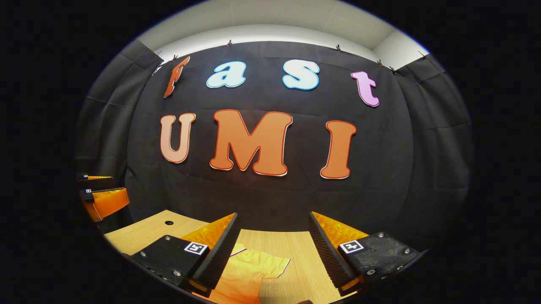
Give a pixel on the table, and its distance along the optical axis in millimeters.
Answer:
(288, 248), 475 millimeters

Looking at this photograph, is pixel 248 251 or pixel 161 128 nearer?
pixel 248 251

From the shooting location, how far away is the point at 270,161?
1.920 ft

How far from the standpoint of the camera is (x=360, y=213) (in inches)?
23.91

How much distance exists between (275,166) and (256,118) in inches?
10.03

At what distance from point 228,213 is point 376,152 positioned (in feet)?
2.865

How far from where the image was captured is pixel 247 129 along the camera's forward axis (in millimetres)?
580

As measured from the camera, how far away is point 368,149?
22.96 inches

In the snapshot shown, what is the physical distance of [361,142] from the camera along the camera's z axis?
0.582 metres

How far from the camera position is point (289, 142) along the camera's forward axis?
1.910ft

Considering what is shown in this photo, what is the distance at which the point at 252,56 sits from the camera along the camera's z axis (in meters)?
0.574

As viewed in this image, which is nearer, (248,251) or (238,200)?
(248,251)

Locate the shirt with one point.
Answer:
(253, 270)

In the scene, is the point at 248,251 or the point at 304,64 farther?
the point at 304,64

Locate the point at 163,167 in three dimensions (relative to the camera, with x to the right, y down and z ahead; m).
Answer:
(-0.612, 0.079, 0.594)

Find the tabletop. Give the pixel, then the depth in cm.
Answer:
[169,222], 49.9 cm

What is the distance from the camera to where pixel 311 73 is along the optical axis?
574 millimetres

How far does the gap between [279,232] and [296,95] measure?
802mm

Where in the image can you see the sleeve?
[273,267]

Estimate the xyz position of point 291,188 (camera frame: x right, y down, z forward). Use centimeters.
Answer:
(9.2, 17.4, 59.8)

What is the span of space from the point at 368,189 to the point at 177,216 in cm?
111.9
